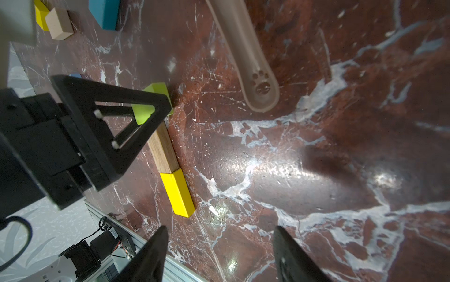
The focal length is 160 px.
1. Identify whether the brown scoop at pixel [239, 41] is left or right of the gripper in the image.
Right
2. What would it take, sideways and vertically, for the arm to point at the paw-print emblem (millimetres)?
Right 26 millimeters, then up 73 millimeters
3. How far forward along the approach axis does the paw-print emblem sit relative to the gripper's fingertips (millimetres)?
47 millimeters
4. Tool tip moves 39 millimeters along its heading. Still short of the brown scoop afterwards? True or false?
True
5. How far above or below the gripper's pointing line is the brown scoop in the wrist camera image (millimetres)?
Up 96 millimeters
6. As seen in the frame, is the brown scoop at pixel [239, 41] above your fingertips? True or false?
True
